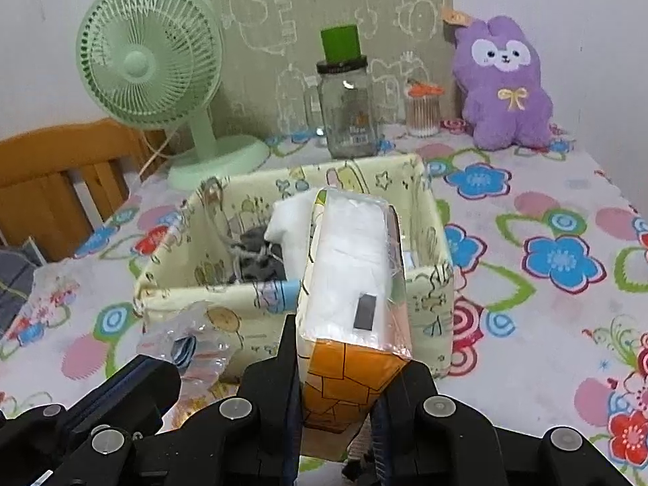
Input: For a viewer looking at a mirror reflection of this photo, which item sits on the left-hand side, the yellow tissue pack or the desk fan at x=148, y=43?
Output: The yellow tissue pack
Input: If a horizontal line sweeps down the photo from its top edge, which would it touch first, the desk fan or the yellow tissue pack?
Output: The desk fan
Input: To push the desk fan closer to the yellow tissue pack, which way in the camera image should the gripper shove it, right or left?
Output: Right
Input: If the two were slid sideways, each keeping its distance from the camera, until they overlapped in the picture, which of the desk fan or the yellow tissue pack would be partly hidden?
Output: The desk fan
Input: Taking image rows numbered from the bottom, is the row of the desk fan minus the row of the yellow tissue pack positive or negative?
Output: Positive
